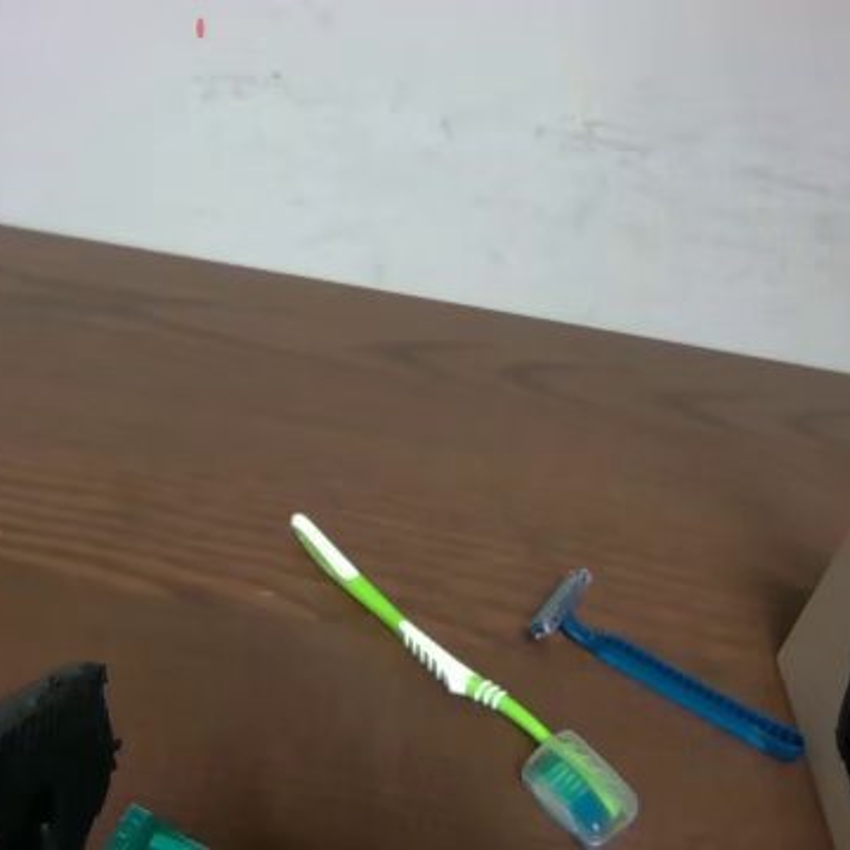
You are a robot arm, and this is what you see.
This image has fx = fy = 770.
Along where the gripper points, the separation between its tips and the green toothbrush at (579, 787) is 10.8 centimetres.
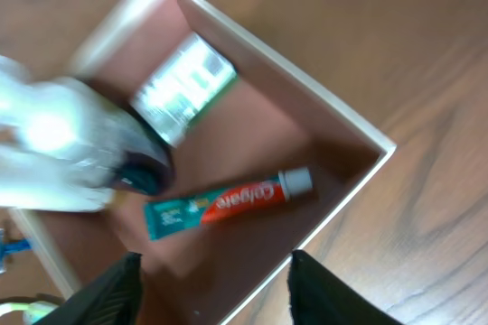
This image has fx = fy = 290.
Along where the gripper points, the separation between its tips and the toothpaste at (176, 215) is 13.4 centimetres.
